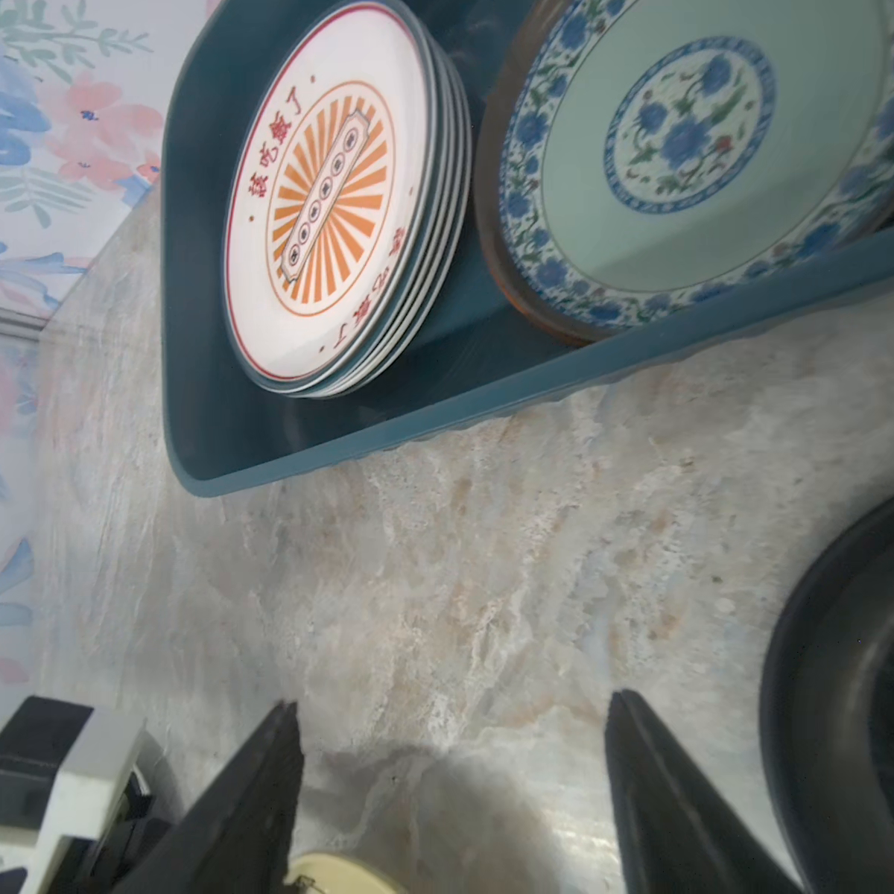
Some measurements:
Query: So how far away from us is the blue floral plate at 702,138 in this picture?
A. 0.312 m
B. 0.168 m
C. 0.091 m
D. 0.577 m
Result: B.
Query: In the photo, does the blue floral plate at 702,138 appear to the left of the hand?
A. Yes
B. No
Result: B.
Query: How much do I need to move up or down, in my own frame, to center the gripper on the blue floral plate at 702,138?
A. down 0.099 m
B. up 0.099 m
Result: B.
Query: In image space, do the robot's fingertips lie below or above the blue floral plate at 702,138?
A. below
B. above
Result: A.
